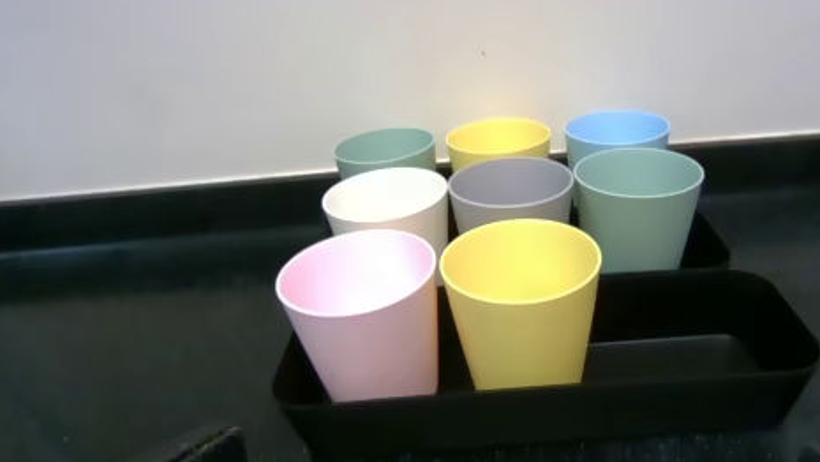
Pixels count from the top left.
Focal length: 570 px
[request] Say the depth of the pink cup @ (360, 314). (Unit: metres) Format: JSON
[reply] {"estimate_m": 0.240}
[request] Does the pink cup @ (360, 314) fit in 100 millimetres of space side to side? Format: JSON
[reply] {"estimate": true}
